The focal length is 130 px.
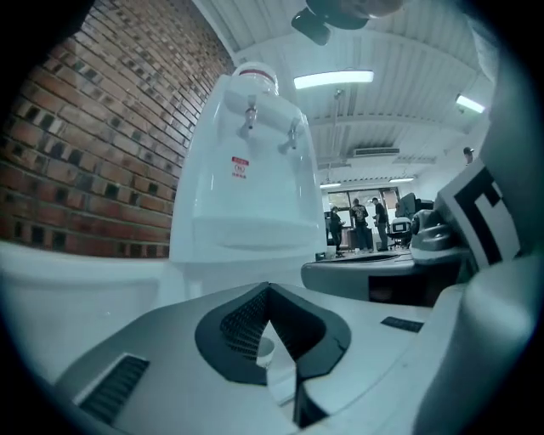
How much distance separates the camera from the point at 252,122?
207mm

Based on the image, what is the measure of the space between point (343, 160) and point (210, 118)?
3.824 metres

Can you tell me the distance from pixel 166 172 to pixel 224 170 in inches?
17.93

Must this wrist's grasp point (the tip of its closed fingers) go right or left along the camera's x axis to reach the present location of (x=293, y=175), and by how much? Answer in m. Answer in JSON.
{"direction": "right", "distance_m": 0.041}

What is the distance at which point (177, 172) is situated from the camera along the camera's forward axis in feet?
1.624

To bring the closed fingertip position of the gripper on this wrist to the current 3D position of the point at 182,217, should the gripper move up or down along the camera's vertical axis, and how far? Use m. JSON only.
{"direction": "up", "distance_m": 0.049}

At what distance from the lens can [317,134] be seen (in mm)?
2600

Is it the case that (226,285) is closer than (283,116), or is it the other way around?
(226,285)

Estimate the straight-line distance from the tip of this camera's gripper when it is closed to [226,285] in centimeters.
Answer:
11.8

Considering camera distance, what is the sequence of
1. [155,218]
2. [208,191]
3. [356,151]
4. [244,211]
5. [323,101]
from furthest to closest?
[356,151], [323,101], [155,218], [244,211], [208,191]

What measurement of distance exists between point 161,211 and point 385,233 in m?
4.643

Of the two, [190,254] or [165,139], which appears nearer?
[190,254]

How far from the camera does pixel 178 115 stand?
1.527ft

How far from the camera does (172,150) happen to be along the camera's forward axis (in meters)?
0.460

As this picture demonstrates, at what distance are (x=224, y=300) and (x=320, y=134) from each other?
336.6 cm

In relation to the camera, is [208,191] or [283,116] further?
[283,116]

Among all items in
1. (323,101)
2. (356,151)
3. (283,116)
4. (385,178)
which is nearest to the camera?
(283,116)

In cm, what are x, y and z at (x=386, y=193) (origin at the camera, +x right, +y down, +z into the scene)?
(459.5, -86.3, 415.0)

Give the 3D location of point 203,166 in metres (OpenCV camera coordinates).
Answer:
(-0.099, -0.069, 0.166)

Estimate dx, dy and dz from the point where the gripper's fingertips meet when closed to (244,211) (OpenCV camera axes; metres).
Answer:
(-0.055, -0.059, 0.099)

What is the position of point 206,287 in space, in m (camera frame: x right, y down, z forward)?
(-0.094, 0.105, 0.158)

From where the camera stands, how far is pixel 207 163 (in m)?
0.177

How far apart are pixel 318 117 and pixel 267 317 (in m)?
3.095

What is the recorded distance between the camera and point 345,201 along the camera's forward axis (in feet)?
14.739

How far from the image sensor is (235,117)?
8.93 inches

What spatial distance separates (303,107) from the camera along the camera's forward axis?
1977 mm

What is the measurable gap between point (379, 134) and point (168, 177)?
4.031 meters
